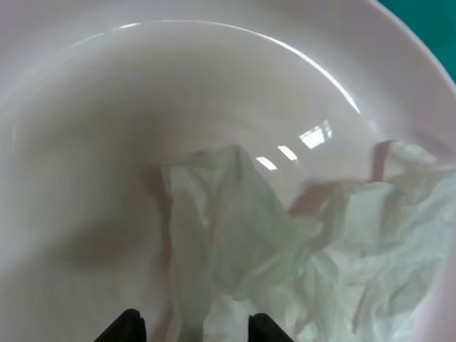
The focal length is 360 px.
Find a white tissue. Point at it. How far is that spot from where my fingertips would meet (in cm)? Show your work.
Where the fingertips would meet: at (194, 328), depth ≈ 9.5 cm
White tissue: at (337, 271), depth ≈ 10.9 cm
Ahead = object depth − fingertip depth = 10.9 − 9.5 = 1.4 cm
Right of the fingertips ≈ 4.4 cm
Down from the fingertips ≈ -1.2 cm
Distance = √(ahead² + right² + down²) = √(1.4² + 4.4² + (-1.2)²) = 4.8 cm
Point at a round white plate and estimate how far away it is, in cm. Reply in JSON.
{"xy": [61, 92], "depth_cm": 11.2}
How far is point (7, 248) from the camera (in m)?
0.119
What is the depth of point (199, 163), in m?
0.104
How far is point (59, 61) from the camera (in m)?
0.109
